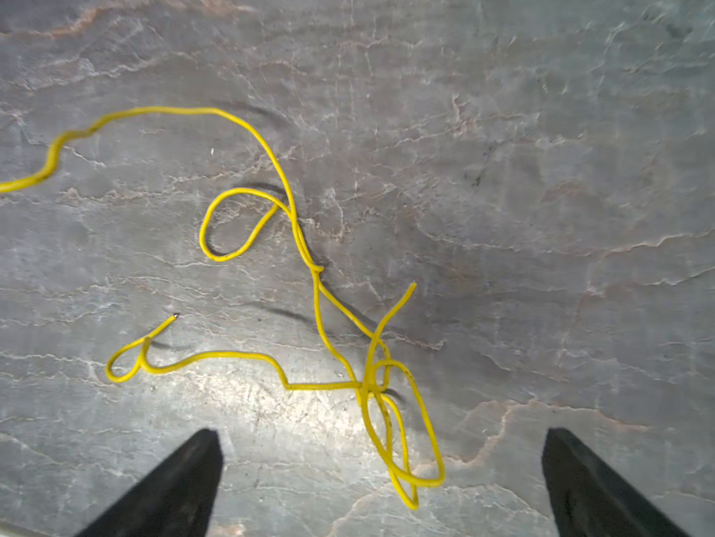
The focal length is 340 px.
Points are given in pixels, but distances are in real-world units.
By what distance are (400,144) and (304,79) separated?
66mm

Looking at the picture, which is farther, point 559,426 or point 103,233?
point 103,233

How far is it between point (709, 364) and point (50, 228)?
37.9 cm

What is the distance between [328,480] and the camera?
7.74 inches

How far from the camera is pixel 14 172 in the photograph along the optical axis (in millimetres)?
211

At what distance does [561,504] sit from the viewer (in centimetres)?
8.3

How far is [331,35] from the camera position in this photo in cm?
19.6

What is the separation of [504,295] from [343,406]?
0.107 meters

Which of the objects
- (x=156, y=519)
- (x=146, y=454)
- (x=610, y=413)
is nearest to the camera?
(x=156, y=519)

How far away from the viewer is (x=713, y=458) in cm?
18.0

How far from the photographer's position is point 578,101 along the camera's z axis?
18.5 centimetres

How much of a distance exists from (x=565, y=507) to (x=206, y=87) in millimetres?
237

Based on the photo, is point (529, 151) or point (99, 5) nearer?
point (529, 151)

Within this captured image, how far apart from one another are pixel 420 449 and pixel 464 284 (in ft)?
0.290

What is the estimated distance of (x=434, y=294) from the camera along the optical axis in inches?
7.55

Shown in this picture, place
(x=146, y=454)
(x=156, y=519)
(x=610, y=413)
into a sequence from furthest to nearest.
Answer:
(x=146, y=454) > (x=610, y=413) > (x=156, y=519)

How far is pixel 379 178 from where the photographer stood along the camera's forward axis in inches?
7.64

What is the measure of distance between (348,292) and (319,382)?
0.162ft

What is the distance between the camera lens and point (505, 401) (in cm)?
18.9

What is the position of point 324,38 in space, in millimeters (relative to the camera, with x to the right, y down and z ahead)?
(-18, -126, 197)

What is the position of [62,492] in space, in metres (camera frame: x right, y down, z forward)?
(-0.162, 0.115, 0.209)

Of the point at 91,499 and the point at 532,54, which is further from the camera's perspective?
the point at 91,499

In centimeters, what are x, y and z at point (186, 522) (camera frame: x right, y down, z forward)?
(-4.2, 5.8, 9.1)
